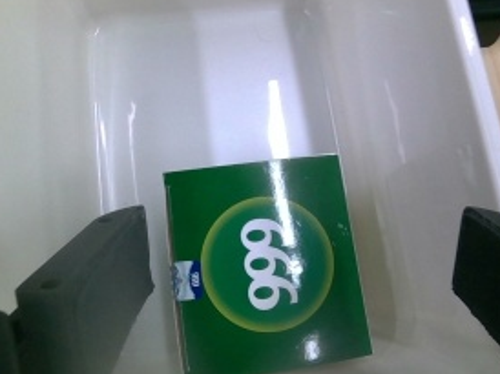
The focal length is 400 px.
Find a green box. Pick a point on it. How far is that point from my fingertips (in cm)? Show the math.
Where the fingertips would meet: at (299, 225), depth ≈ 11.2 cm
Green box: at (272, 318), depth ≈ 15.9 cm
Ahead = object depth - fingertip depth = 15.9 - 11.2 = 4.7 cm
Right of the fingertips ≈ -0.7 cm
Down from the fingertips ≈ 4.0 cm
Straight-line distance = √(ahead² + right² + down²) = √(4.7² + (-0.7)² + 4.0²) = 6.2 cm
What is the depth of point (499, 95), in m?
0.270
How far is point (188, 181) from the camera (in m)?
0.166
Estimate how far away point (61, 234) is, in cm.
19.5
